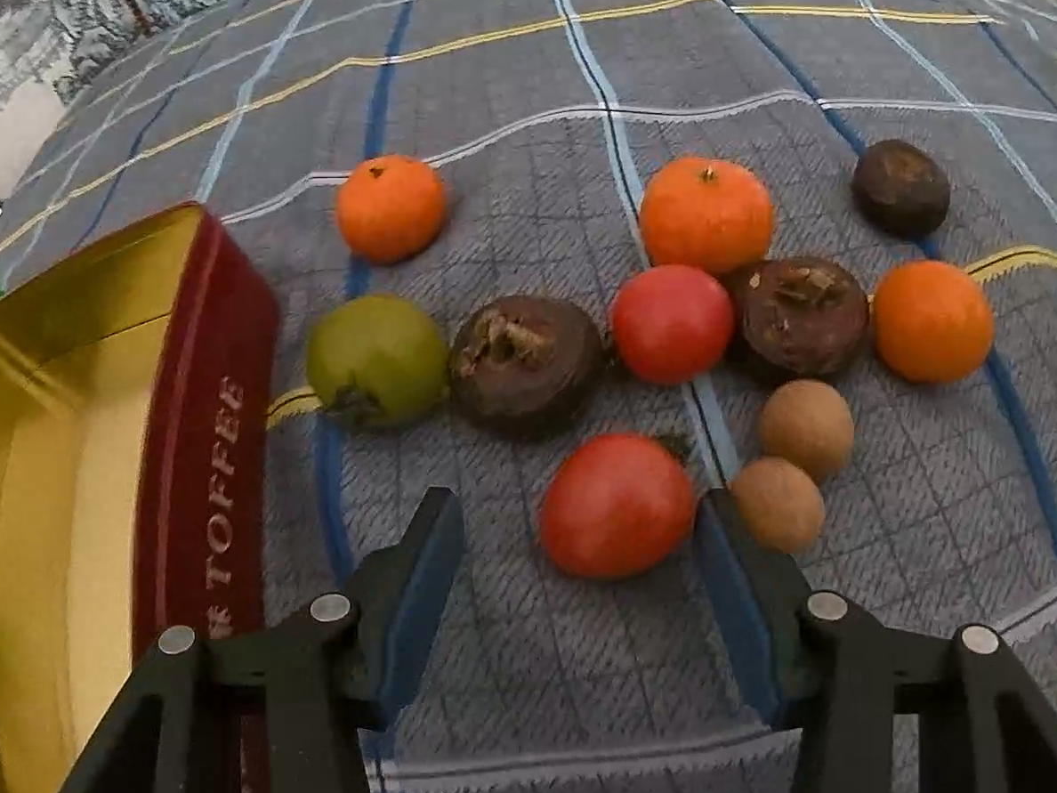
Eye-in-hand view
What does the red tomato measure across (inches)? about 1.4 inches
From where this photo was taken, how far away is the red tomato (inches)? about 4.2 inches
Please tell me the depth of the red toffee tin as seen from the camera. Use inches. about 4.9 inches
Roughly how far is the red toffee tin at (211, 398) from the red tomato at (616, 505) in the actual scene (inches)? about 4.3 inches
